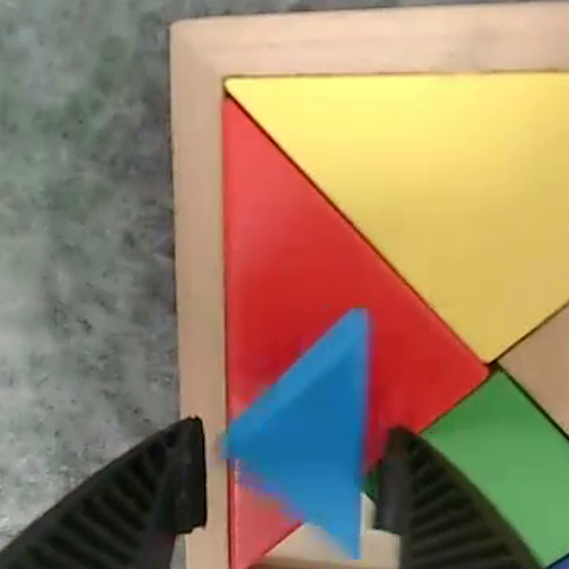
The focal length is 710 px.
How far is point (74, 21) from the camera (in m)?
0.142
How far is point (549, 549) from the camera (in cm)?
14.1
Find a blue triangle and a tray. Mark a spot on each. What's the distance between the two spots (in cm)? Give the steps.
Blue triangle: pixel (318, 423), depth ≈ 14.1 cm
Tray: pixel (197, 238), depth ≈ 13.9 cm
Gap across the image ≈ 4.4 cm
Depth gap = 14.1 − 13.9 = 0.2 cm
Total distance = √(gap across the image² + depth gap²) = √(4.4² + 0.2²) = 4.4 cm
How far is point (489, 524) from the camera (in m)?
0.101
